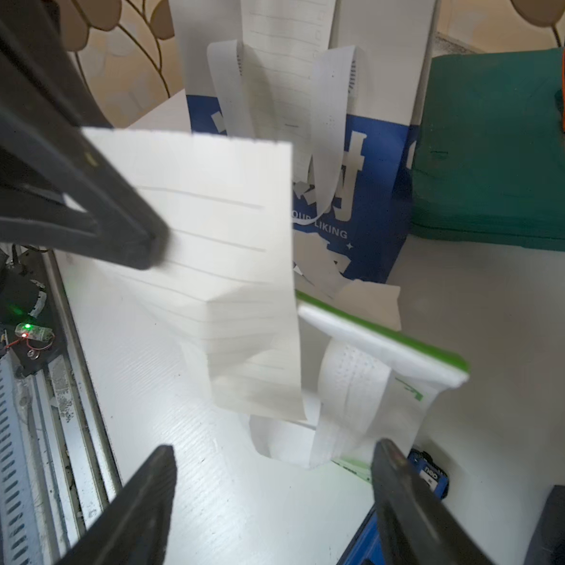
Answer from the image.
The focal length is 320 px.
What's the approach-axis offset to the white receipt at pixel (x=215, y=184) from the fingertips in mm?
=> Around 13 millimetres to go.
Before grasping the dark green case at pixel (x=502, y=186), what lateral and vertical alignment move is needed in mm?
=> You'd go 238 millimetres to the right and 22 millimetres up.
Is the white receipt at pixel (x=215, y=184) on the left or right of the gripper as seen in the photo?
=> Left!
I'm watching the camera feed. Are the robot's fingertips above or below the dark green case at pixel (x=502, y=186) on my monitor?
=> The robot's fingertips appear below the dark green case at pixel (x=502, y=186) in the photo.
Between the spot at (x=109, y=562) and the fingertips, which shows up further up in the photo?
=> In the photo, the fingertips appear further up.
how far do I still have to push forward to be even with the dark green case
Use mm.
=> About 274 millimetres, forward only.
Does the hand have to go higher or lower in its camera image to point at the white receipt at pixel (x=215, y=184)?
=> That's a move up.
